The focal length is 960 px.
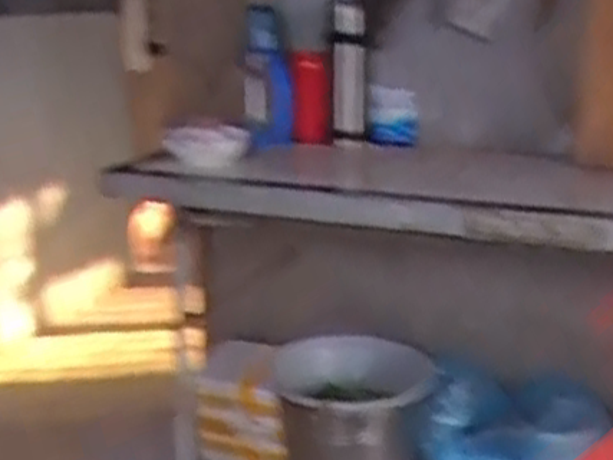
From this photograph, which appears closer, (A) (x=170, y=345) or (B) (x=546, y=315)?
(B) (x=546, y=315)

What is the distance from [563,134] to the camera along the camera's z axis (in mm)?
1803

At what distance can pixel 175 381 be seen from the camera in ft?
9.371

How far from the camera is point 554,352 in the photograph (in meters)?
2.010

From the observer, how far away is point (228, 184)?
5.800ft

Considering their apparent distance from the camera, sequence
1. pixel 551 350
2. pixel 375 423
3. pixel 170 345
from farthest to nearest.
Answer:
pixel 170 345 > pixel 551 350 > pixel 375 423

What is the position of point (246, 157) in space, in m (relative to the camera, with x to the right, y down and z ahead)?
(-0.115, -0.138, 1.841)

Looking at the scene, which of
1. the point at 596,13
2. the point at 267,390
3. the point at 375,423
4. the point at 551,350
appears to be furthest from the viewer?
the point at 267,390

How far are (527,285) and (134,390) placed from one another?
1323 millimetres

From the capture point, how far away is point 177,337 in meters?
2.770

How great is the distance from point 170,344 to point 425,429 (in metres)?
1.106

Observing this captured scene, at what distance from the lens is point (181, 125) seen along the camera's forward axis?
5.698 feet

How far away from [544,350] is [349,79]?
2.319 ft

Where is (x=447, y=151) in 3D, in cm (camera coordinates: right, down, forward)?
(26.3, -14.6, 178.7)

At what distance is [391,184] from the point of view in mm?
1743

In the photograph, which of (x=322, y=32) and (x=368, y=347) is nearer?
(x=322, y=32)

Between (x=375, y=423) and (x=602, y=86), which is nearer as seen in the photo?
(x=602, y=86)

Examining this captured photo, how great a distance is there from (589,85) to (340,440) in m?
0.792

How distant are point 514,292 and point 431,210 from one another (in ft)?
1.081

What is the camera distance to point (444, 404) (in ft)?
6.337

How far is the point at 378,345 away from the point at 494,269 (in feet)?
0.954

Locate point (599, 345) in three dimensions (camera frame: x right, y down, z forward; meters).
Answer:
(0.626, 0.247, 2.025)

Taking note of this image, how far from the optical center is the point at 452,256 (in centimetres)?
192.9
